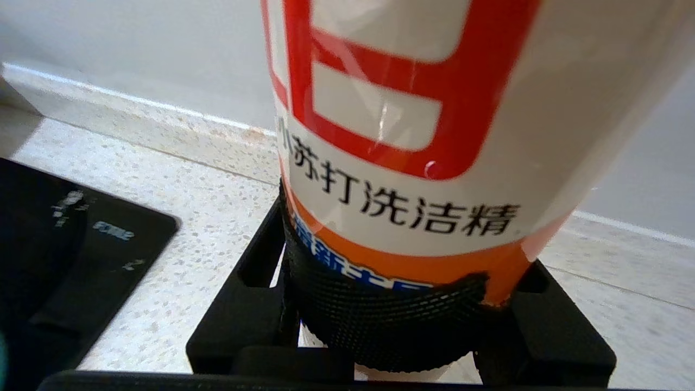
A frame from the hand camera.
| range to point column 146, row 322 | 23.0 centimetres |
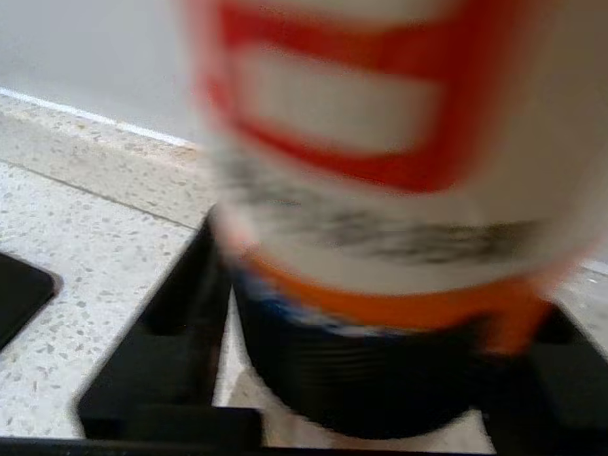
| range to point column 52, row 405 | 16.8 centimetres |
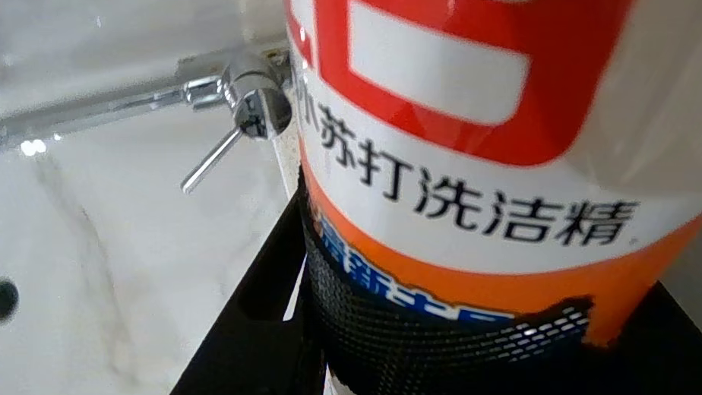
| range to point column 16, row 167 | 48.9 centimetres |
